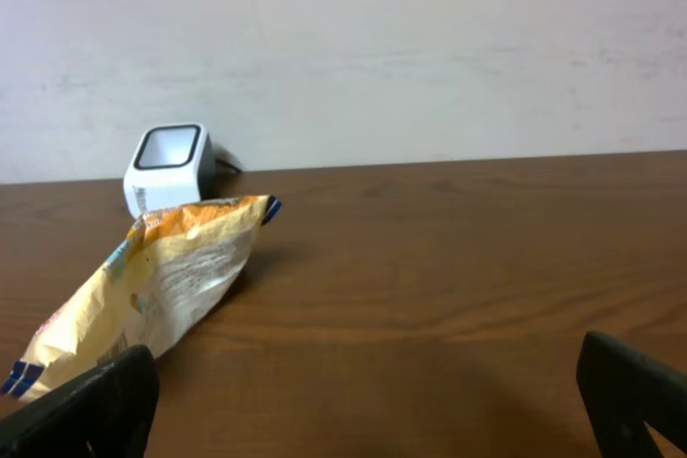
Prompt: Tell me the gap between the fingertips and the small packet. Report lengths in cm. Format: JSON
Response: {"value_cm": 25.1}

